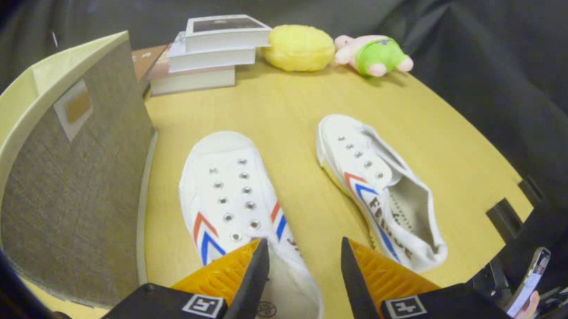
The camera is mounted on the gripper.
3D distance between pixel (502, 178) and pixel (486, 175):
6 cm
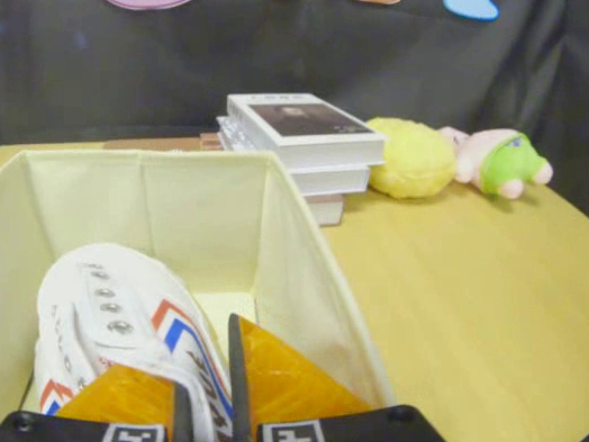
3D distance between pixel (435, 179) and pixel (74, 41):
82 cm
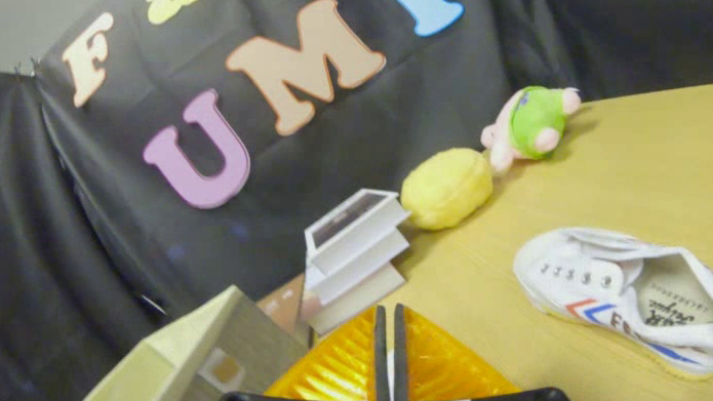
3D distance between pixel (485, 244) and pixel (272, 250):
70 cm
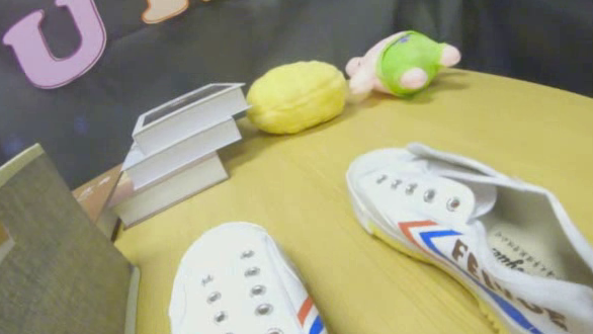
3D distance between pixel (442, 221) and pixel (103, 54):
93 cm
